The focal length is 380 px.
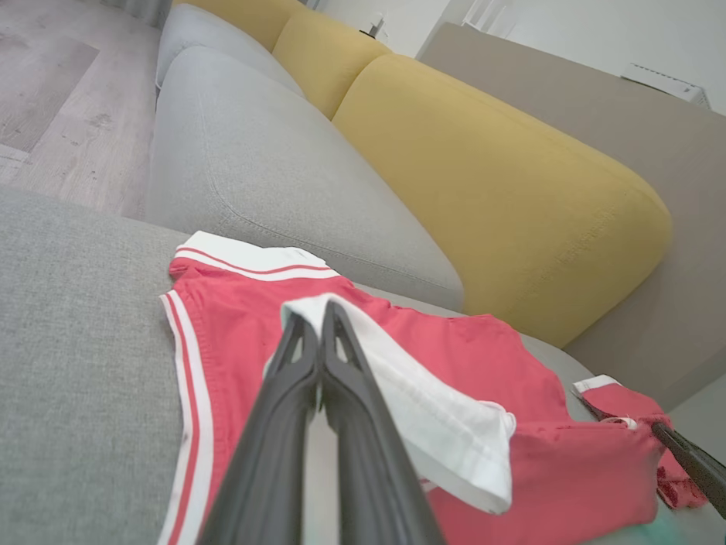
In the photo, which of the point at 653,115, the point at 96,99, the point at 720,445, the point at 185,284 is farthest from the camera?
the point at 96,99

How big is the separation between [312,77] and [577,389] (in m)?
1.729

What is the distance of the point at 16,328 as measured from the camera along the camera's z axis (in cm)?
15.8

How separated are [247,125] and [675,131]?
963 mm

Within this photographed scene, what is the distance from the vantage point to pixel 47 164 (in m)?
0.843

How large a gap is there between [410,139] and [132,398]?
43.82 inches

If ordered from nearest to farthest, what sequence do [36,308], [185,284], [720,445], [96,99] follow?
[36,308] → [185,284] → [720,445] → [96,99]

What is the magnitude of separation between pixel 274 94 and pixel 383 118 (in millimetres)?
377

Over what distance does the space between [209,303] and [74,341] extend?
79 mm

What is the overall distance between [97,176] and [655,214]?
1.266 metres

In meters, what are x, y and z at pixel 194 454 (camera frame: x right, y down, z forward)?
(-0.077, 0.084, 0.162)

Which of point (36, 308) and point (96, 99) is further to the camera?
point (96, 99)

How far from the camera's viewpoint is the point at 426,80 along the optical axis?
47.79 inches

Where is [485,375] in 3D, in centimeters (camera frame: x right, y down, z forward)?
(12.6, 10.7, 40.4)

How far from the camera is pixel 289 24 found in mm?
2286

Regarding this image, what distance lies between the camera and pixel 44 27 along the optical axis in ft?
4.967

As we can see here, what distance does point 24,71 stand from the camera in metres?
1.116

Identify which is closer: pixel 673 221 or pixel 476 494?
pixel 476 494

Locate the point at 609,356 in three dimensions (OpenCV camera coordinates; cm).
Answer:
(56.3, 19.3, 91.3)

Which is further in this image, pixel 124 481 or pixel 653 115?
pixel 653 115

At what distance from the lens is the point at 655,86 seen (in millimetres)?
996

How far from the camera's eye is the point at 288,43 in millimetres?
2192

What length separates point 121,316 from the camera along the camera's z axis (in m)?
0.200
